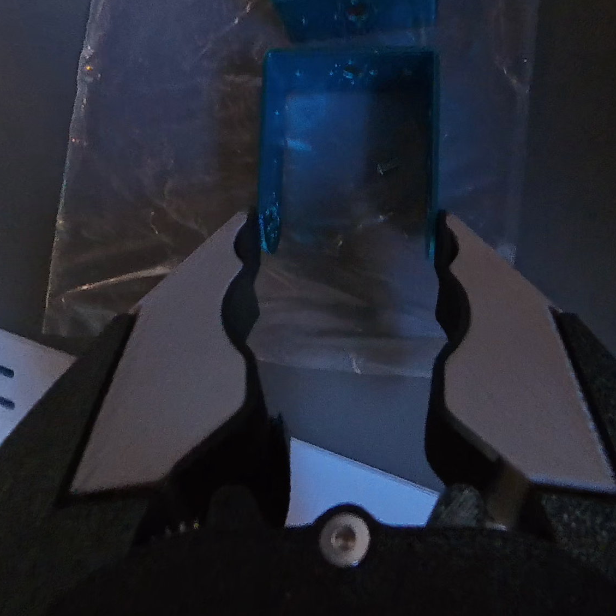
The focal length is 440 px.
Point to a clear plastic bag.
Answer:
(179, 127)

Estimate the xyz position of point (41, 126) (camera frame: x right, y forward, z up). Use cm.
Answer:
(-10.7, 18.3, 7.5)

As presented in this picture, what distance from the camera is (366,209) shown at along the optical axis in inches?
6.12

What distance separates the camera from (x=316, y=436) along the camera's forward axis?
165mm

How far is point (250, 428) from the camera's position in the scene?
7.4 centimetres

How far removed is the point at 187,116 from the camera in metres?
0.17

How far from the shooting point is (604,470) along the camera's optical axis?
0.06 m

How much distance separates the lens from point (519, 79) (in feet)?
0.46

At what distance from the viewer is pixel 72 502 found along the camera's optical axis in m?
0.07

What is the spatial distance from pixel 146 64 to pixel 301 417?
0.15 metres

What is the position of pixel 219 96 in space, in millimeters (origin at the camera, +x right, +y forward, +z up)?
(-34, 166, 83)

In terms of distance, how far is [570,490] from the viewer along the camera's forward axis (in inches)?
2.40

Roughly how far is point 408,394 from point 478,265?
6.8cm

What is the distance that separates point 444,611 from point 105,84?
200 millimetres
